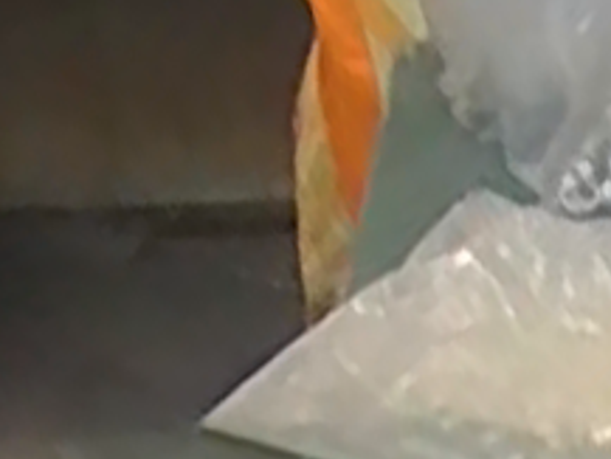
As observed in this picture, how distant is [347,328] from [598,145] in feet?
0.84

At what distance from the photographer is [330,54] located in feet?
5.28

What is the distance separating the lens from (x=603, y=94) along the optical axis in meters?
1.22

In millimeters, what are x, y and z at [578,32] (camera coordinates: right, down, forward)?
(183, -132, 1267)

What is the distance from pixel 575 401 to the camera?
0.91 metres

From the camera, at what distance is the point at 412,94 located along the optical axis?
1.41m

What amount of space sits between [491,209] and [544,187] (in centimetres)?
14.9

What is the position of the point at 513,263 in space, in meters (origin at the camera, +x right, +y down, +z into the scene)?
(0.111, 0.018, 1.012)

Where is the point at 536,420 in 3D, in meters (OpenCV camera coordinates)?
(0.107, 0.088, 0.878)

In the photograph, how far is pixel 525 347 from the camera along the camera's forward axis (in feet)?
3.15

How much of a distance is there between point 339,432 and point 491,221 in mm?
212

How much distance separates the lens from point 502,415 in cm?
90.1

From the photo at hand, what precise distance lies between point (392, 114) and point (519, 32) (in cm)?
13.1

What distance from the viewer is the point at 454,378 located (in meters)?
0.93

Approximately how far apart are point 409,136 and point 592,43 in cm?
16.4

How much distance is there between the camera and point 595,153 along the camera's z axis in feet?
3.80

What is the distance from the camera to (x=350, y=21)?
5.154ft
